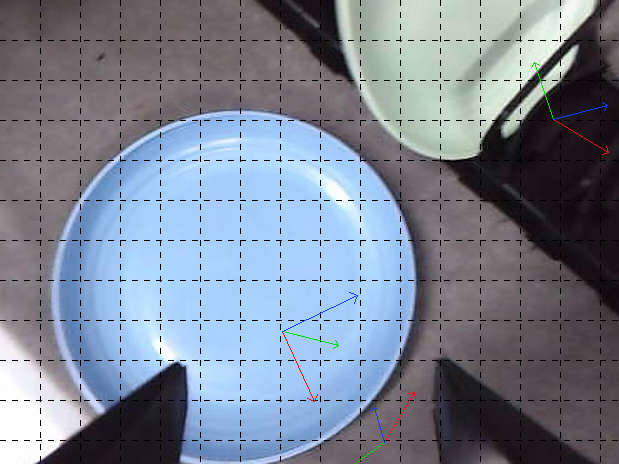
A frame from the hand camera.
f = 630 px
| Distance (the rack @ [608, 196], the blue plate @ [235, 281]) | 233 millimeters |
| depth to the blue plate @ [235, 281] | 373 millimeters |
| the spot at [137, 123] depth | 404 millimeters |
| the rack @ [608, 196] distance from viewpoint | 390 millimeters |
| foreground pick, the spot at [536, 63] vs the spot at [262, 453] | the spot at [262, 453] |
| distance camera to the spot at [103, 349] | 354 millimeters |
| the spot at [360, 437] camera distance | 359 millimeters |
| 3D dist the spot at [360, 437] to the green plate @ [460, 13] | 254 millimeters |
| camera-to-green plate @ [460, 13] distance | 375 millimeters |
